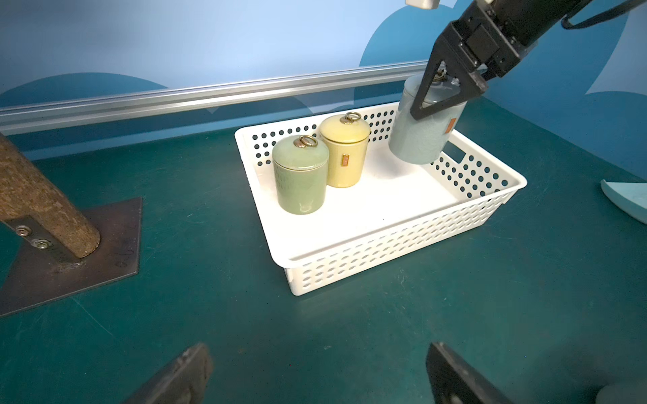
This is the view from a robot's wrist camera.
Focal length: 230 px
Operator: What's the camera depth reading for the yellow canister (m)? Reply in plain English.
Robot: The camera is 0.343 meters from the yellow canister.
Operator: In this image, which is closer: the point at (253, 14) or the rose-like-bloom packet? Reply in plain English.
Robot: I can't find the rose-like-bloom packet in this picture.
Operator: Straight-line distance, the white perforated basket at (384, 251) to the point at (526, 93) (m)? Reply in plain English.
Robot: Looks like 0.666 meters.
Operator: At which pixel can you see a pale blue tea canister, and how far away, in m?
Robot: (420, 136), 0.296 meters
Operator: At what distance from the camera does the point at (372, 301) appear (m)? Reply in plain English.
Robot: Maybe 0.266 meters.
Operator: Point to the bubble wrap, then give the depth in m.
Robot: The camera can't see the bubble wrap from here.
